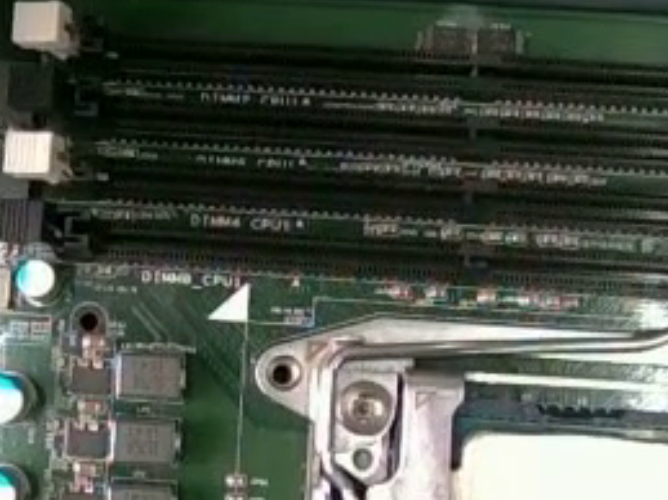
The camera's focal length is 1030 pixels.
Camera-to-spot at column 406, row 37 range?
17.4 centimeters
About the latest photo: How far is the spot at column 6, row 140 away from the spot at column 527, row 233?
8.5 centimeters
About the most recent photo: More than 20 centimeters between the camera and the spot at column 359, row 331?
No
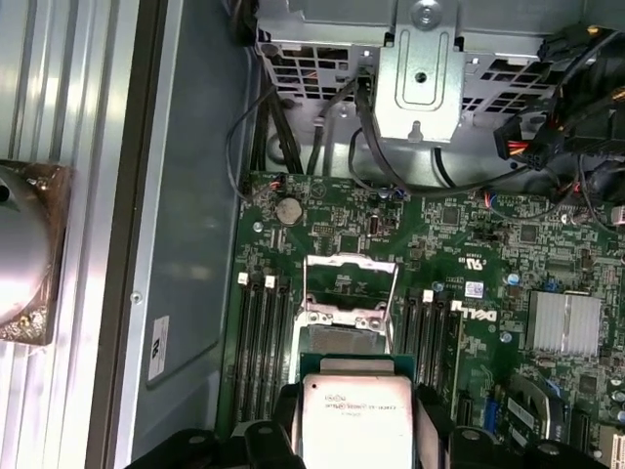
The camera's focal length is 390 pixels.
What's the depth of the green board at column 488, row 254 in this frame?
28.9 centimeters
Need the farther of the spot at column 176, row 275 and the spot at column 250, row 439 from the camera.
The spot at column 176, row 275
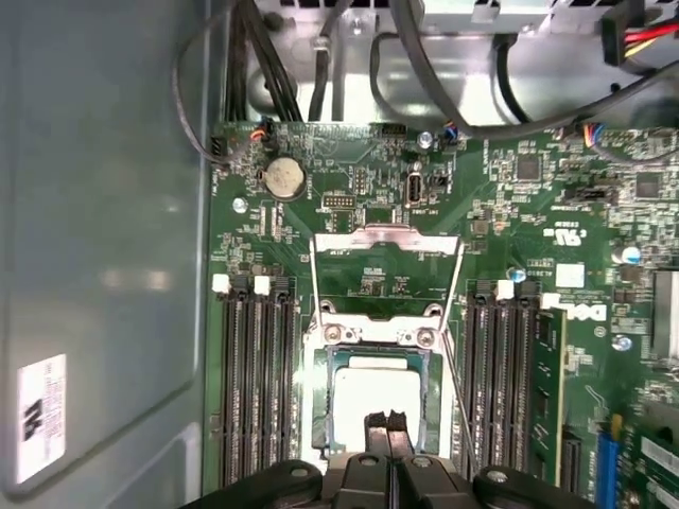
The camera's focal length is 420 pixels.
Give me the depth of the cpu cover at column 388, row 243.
20.9 centimeters
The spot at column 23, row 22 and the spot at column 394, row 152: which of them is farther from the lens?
The spot at column 394, row 152
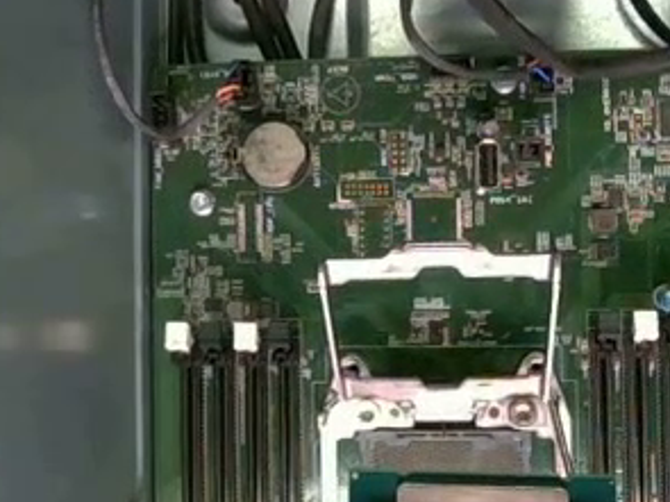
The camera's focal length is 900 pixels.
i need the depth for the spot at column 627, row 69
25.8 centimeters
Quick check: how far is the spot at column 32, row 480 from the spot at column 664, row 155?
19.5 centimeters
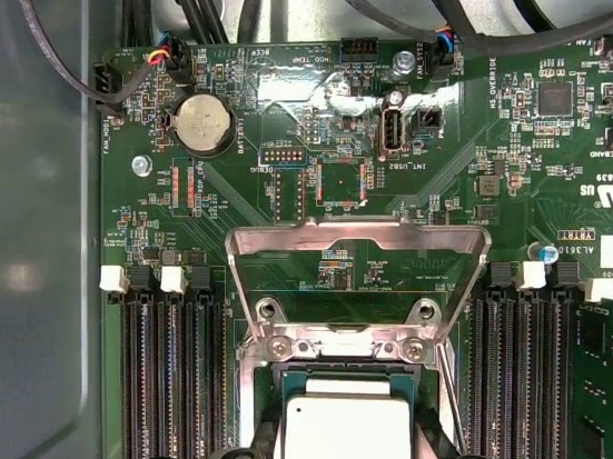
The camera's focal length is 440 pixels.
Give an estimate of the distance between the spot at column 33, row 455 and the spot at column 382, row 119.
14.9 centimeters
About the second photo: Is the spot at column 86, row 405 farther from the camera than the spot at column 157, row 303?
Yes
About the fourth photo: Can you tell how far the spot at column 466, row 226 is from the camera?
27.3 centimeters
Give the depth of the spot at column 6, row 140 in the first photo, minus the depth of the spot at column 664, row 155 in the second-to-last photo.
-10.4 centimeters
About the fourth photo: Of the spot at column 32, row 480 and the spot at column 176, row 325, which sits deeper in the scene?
The spot at column 176, row 325
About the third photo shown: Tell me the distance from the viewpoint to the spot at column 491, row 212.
21.0 centimeters
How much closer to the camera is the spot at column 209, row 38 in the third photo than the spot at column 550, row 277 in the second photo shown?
7.3 centimeters
